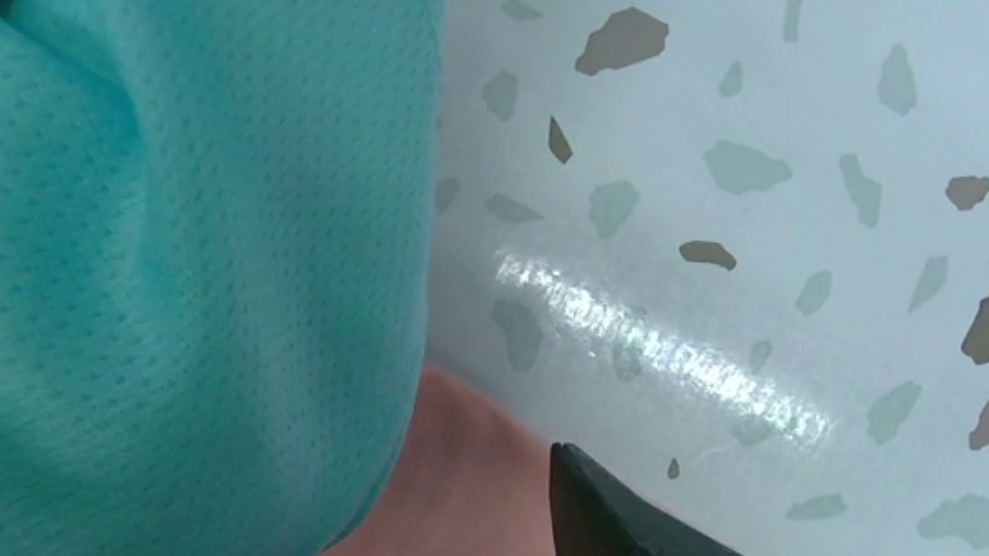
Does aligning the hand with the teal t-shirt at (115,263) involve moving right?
no
